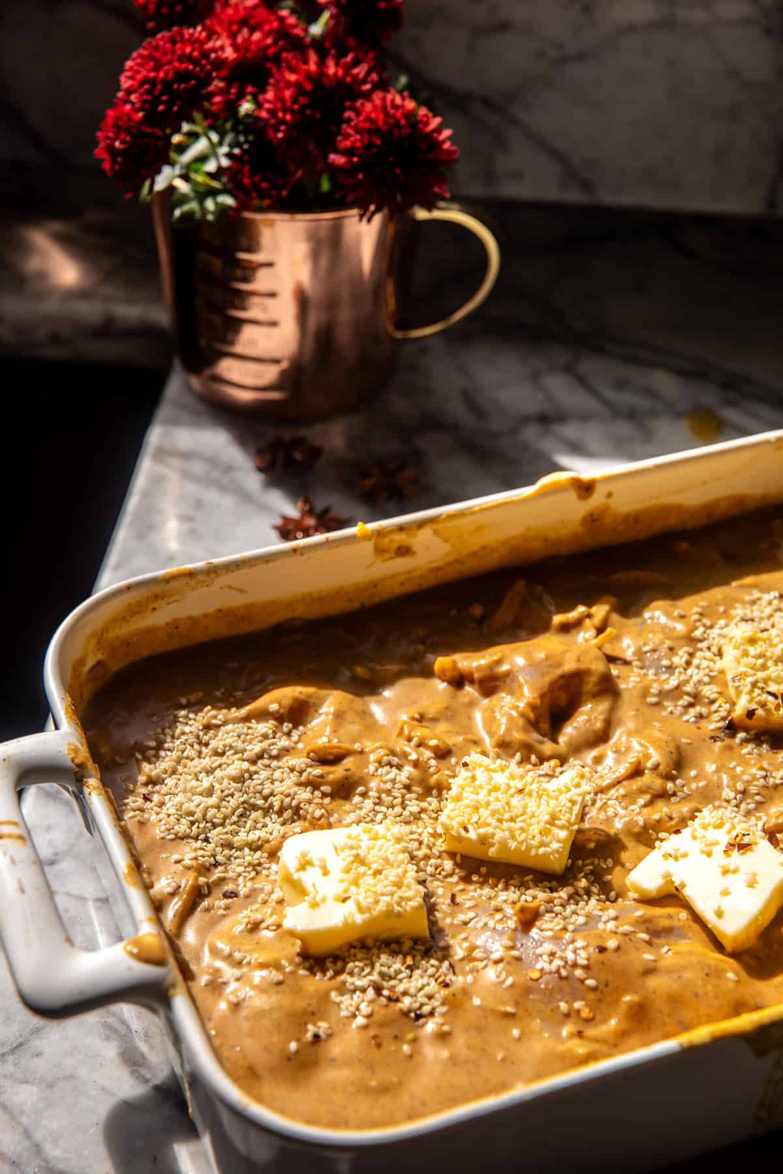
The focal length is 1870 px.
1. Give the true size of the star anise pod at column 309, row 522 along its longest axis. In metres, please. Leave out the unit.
0.027
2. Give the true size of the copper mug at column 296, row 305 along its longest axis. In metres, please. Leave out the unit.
0.118
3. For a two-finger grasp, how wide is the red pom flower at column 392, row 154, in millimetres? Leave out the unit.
42
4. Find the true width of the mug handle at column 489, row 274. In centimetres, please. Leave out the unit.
4.1
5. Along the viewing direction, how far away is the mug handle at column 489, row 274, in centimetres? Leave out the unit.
70.8
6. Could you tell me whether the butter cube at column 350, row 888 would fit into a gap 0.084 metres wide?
Yes
